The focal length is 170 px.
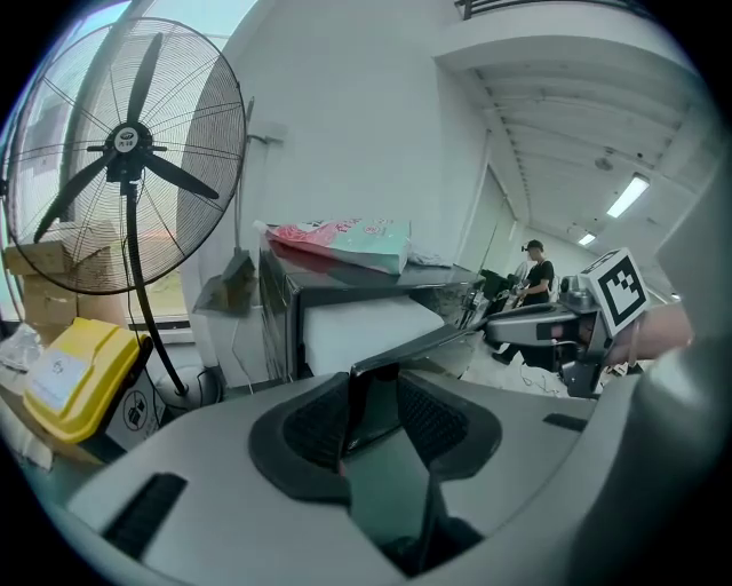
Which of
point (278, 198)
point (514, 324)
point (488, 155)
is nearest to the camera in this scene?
point (514, 324)

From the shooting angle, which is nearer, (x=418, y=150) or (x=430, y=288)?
(x=430, y=288)

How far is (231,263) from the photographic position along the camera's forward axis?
573 mm

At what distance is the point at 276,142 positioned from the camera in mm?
548

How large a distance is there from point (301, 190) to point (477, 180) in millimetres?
1972

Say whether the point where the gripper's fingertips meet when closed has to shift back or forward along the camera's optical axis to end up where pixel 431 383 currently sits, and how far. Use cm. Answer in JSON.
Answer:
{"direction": "back", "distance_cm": 3.6}

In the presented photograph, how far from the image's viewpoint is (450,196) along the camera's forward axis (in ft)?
4.581

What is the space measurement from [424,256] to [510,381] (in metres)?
2.506

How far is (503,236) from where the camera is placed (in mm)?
3482

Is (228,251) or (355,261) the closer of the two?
(355,261)

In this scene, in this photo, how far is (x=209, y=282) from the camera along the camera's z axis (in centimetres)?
59.7

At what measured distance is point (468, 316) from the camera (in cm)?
46.5

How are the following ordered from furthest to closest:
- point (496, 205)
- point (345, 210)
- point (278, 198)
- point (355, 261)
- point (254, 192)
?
1. point (496, 205)
2. point (345, 210)
3. point (278, 198)
4. point (254, 192)
5. point (355, 261)

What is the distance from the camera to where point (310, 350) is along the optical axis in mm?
180

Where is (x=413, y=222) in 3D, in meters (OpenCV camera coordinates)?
(0.353, -0.520, 1.249)

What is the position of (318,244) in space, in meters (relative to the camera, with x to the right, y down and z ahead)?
(-0.071, -0.067, 0.243)

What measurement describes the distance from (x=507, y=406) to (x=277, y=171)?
2.996 ft

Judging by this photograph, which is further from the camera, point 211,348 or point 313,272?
point 211,348

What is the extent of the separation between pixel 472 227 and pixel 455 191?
1030mm

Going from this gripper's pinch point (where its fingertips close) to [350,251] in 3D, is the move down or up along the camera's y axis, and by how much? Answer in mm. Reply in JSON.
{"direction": "up", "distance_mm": 107}

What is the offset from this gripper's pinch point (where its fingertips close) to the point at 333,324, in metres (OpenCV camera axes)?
(-0.042, -0.019, 0.060)

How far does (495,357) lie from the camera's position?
2.073m

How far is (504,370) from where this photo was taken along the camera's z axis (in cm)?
188.7

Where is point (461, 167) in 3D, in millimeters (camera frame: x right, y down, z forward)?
(900, -1175, 1326)

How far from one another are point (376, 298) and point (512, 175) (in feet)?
12.297

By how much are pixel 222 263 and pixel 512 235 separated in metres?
6.159

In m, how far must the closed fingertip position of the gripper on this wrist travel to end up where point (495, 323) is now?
0.157
